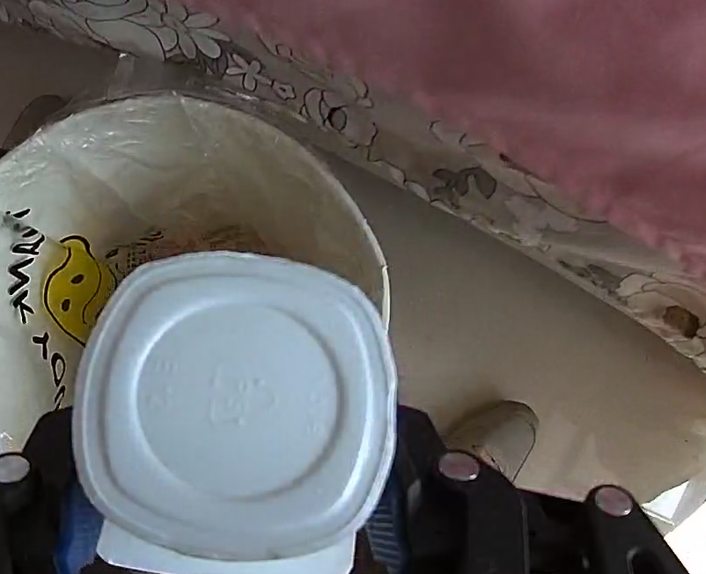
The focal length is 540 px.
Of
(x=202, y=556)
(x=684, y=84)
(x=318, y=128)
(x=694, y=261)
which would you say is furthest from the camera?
(x=318, y=128)

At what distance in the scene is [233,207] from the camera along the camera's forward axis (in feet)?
1.412

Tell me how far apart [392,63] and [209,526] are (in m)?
0.143

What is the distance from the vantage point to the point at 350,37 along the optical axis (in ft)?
0.509

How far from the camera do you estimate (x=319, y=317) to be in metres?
0.080

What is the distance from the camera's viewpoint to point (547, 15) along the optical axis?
115 millimetres

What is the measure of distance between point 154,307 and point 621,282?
0.885 ft

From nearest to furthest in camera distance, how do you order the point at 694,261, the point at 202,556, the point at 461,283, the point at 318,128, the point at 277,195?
1. the point at 202,556
2. the point at 694,261
3. the point at 318,128
4. the point at 277,195
5. the point at 461,283

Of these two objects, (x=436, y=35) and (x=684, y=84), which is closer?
(x=684, y=84)

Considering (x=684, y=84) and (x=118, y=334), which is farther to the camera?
(x=684, y=84)

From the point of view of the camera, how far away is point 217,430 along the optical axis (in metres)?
0.072

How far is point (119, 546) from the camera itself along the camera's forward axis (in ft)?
0.259

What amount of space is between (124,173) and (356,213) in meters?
0.165

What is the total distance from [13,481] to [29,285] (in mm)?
318

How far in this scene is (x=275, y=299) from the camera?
0.080 meters

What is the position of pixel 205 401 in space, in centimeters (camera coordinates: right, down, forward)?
(-2.0, 1.6, 7.3)

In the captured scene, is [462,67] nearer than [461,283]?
Yes

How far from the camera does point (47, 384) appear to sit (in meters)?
0.320

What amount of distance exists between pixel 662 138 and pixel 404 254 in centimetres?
44.7

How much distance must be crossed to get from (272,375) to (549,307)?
56.9 centimetres

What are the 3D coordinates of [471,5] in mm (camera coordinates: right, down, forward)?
(33, -70, 123)

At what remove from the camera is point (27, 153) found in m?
0.259

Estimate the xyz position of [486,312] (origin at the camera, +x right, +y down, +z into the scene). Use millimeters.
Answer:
(148, 29, 584)
